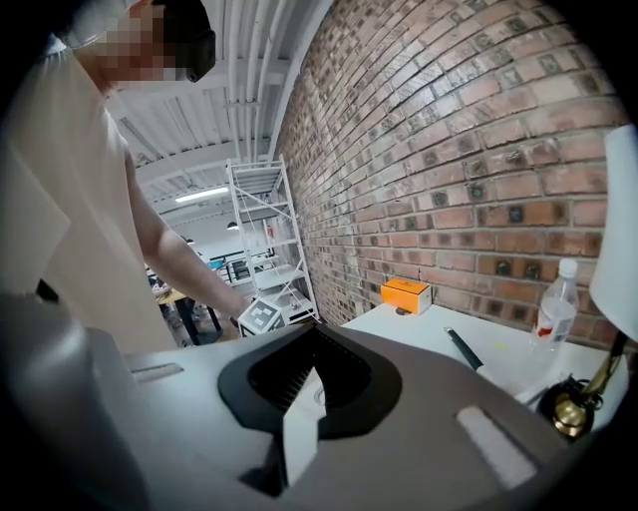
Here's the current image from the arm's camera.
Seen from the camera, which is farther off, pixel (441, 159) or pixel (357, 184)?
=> pixel (357, 184)
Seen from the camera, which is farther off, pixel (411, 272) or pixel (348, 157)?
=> pixel (348, 157)
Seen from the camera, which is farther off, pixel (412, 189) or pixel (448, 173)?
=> pixel (412, 189)
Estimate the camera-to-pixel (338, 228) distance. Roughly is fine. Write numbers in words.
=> eight hundred eighty millimetres
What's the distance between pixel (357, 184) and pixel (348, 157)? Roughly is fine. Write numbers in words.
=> one hundred forty-two millimetres
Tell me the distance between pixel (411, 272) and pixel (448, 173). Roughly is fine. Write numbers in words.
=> three hundred thirty-eight millimetres
